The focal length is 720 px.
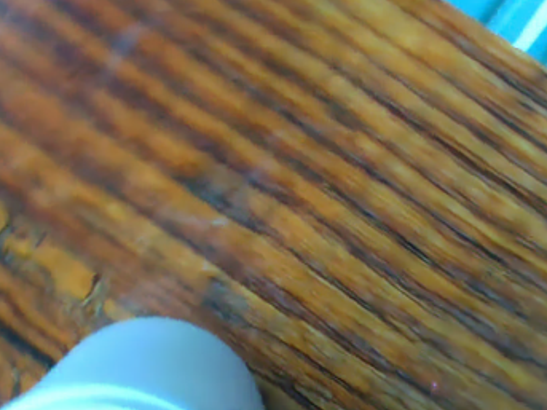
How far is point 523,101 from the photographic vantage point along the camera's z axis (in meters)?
0.408

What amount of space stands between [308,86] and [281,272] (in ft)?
0.340

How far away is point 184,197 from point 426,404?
0.188 m

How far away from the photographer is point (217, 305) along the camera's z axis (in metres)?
0.404

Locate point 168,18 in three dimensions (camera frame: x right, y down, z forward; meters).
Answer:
(-0.056, -0.099, 0.384)

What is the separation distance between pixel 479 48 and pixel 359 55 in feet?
0.219

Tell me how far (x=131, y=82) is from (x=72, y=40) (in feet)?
0.120

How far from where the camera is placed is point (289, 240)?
404mm

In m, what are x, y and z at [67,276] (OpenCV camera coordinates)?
(-0.113, 0.039, 0.393)

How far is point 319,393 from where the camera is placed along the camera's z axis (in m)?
0.417

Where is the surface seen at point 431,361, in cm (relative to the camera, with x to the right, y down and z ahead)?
(9.2, 9.2, 42.2)

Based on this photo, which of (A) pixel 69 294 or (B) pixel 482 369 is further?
(B) pixel 482 369

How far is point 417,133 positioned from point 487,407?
16.9 centimetres

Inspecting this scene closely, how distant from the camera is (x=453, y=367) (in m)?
0.424

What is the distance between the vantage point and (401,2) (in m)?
0.395

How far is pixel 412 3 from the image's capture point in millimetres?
396

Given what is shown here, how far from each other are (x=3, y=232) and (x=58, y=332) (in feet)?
0.205

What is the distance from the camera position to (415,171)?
40.7 centimetres

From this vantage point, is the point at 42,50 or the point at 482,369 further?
the point at 482,369

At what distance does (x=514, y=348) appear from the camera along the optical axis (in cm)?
42.6
